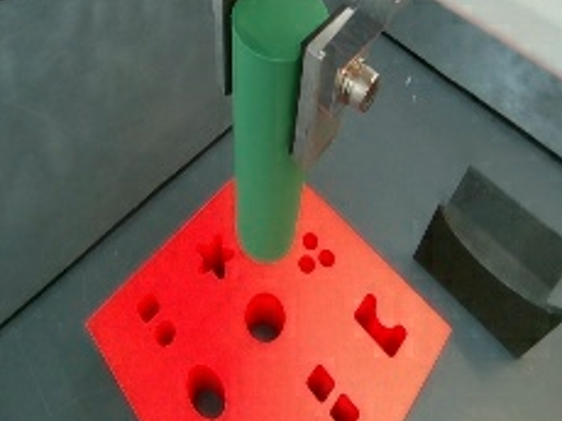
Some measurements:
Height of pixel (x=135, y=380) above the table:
4.9 cm
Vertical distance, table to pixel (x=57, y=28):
13.8 cm
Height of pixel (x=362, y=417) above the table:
4.9 cm
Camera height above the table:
36.7 cm
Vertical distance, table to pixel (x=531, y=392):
0.0 cm
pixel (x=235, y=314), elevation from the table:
4.9 cm
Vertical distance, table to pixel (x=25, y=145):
8.7 cm
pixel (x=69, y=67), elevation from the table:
11.3 cm
